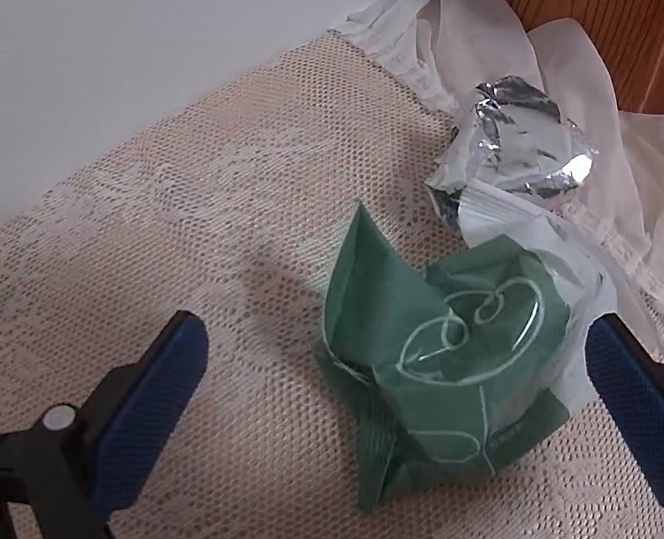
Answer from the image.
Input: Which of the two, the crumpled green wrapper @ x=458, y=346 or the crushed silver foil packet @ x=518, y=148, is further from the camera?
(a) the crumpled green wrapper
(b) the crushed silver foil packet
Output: (b)
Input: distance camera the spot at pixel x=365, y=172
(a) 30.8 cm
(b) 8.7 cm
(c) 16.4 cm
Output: (c)
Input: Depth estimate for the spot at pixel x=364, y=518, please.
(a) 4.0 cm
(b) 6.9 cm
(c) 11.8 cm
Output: (c)
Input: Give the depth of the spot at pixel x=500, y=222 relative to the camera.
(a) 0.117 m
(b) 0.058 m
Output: (a)
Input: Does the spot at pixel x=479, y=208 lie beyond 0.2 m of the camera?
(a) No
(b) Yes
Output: (a)
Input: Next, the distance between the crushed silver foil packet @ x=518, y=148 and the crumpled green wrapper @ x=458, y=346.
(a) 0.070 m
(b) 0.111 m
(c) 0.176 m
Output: (a)
